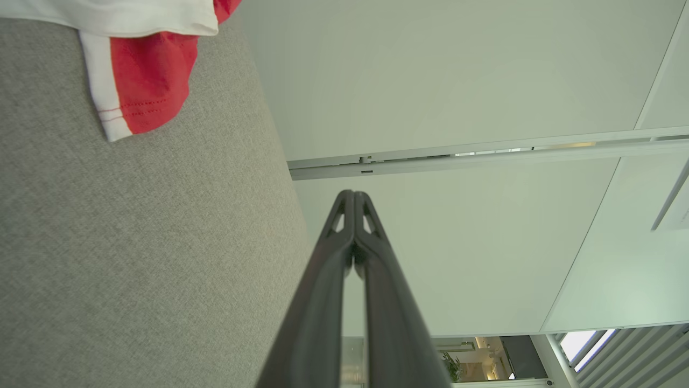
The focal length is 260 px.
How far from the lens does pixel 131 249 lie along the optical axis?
0.15m

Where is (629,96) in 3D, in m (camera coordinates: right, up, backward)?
(0.701, 0.216, -0.606)

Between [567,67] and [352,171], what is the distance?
22.46 inches

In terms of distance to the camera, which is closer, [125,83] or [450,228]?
[125,83]

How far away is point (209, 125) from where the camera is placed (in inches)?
8.98

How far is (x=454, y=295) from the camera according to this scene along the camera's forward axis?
3.443 feet

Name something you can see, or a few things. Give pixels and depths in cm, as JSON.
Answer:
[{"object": "garment", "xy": [139, 75], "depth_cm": 14.7}]

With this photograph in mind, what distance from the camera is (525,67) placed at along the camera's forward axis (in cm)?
58.9

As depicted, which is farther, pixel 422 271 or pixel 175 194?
pixel 422 271

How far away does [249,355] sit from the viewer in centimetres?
26.3

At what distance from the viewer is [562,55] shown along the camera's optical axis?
1.865 ft

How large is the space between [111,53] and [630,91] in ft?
3.14

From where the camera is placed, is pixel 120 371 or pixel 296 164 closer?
pixel 120 371

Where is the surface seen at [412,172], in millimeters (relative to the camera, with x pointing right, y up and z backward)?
(200, 36, -763)

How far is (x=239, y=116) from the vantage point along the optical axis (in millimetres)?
284

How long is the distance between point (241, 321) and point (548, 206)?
2.977 ft

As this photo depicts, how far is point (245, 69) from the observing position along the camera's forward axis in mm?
312

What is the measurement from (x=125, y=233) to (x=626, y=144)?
103.1 cm
